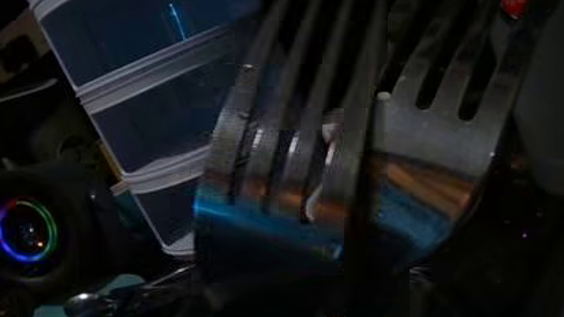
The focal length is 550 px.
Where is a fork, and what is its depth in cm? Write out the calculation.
Location: (271, 241)
Opposite edges: (196, 225), (339, 261)
Apparent size = √((339 - 196)² + (261 - 225)²) = 147 px
True size ≈ 2.6 cm
Depth = focal length · true size / apparent size = 550 · 2.6 / 147 = 9.7 cm
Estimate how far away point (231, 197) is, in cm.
9.5
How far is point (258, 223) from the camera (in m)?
0.094
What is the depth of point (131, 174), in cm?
60.3
